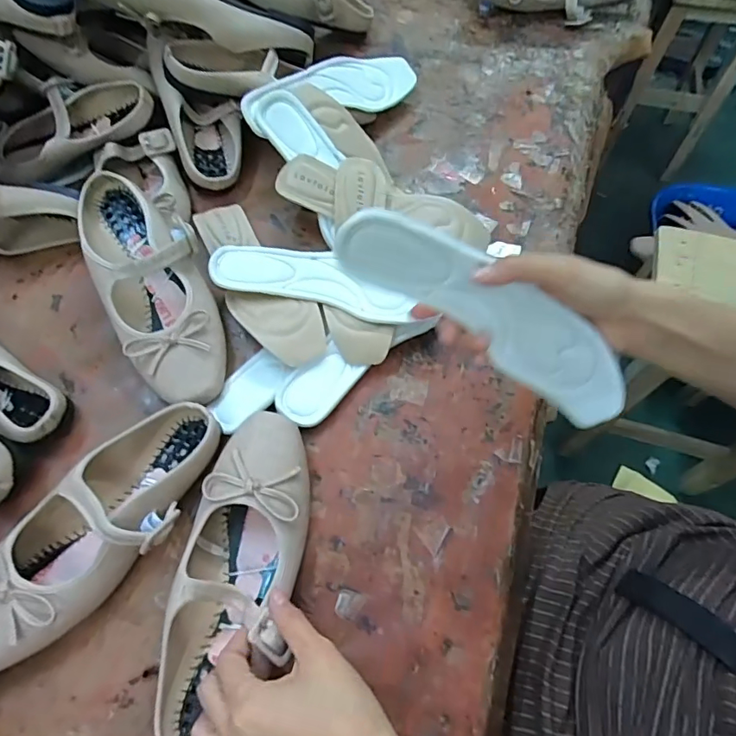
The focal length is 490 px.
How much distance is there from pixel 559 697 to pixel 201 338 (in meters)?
0.43

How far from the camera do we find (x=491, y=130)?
2.020ft

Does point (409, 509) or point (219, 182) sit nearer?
point (409, 509)

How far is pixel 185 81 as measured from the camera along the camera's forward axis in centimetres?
53.8

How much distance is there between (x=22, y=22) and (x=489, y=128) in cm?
51.6

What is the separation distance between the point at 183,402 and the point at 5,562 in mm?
168

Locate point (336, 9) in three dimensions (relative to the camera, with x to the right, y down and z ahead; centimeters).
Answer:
(-4.0, -45.9, 63.2)

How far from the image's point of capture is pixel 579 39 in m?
0.67

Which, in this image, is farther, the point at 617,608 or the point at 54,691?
the point at 617,608

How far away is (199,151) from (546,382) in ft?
1.53

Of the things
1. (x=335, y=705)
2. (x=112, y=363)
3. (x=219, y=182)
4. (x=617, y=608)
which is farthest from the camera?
(x=219, y=182)

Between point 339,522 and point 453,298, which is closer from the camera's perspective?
point 453,298

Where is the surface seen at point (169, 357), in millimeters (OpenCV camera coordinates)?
(-178, -10, 445)

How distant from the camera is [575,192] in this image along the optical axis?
57.7 centimetres

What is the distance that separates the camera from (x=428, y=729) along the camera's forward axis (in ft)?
1.14

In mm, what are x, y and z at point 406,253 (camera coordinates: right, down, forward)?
(25, -74, 321)

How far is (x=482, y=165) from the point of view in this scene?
0.59 meters

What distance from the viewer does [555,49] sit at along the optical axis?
667 millimetres

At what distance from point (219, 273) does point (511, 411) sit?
1.004ft

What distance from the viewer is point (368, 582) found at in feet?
1.29

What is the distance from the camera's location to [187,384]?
443 mm

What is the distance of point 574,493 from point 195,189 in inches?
21.19

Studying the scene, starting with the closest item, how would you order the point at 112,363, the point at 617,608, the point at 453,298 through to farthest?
the point at 453,298 < the point at 617,608 < the point at 112,363
